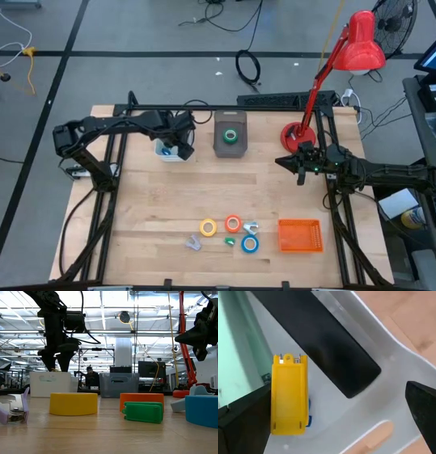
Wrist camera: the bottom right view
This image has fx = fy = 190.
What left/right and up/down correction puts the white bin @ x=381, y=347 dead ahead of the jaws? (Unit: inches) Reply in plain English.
Move the gripper 1.7 inches to the right and 0.1 inches up.
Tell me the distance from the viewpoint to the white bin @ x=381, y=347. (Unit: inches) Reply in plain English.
7.0 inches or so.
